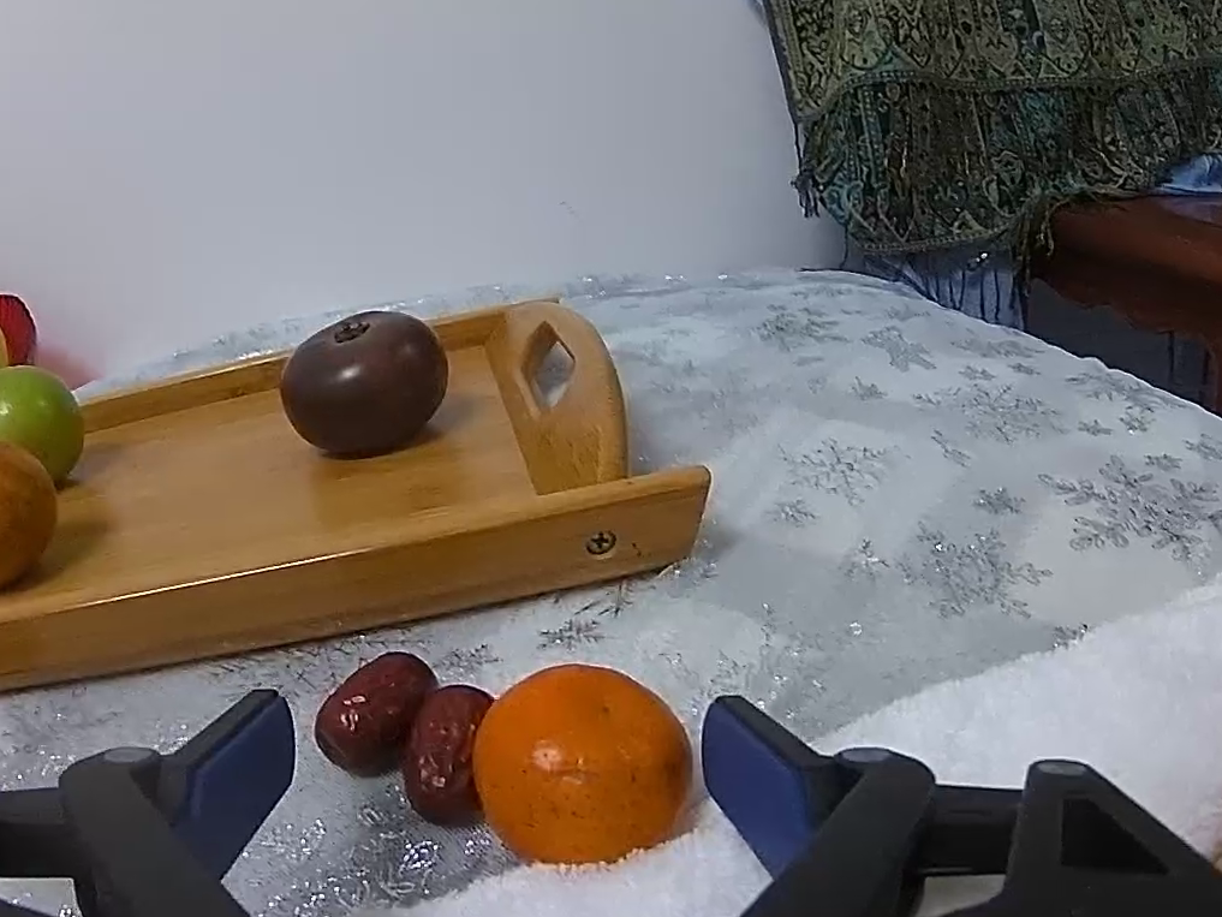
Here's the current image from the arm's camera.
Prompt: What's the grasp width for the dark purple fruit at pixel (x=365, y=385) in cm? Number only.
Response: 6.5

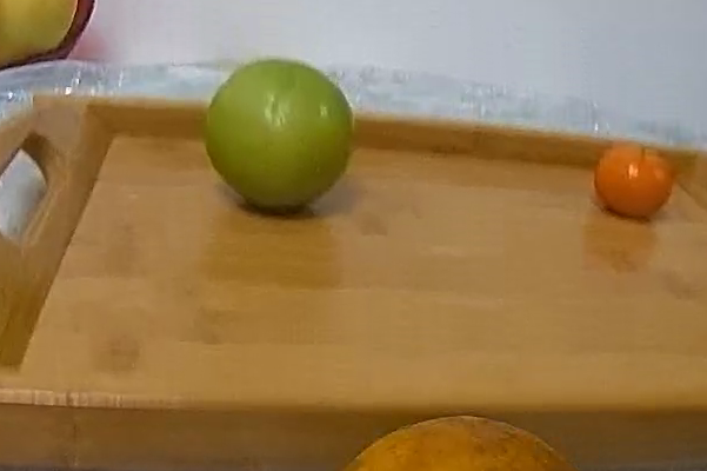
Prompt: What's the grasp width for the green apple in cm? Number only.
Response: 5.9

